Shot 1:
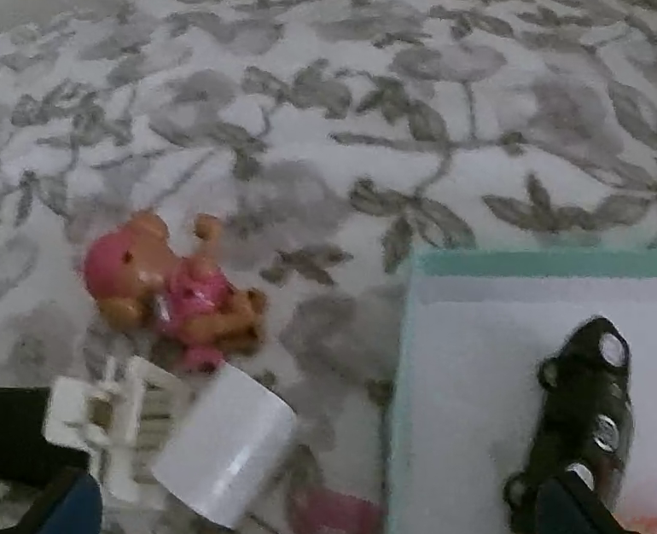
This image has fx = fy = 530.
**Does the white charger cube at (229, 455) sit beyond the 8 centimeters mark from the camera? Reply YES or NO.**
YES

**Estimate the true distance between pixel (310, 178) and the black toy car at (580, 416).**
15.6 centimeters

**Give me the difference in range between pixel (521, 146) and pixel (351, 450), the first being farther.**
6.8 centimeters

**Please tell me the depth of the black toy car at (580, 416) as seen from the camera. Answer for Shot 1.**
13.5 centimeters

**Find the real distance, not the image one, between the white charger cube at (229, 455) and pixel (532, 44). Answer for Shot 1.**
29.7 centimeters

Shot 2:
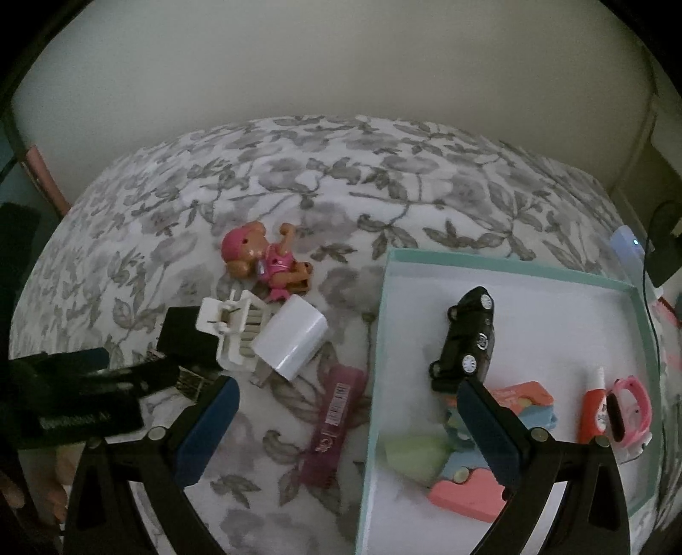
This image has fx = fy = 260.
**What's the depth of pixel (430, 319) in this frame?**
18.0 centimeters

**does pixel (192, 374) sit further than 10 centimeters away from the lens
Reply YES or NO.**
YES

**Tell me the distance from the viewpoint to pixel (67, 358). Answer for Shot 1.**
21.2 centimeters

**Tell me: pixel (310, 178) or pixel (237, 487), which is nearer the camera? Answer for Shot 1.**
pixel (237, 487)

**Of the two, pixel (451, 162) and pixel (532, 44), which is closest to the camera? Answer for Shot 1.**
pixel (451, 162)

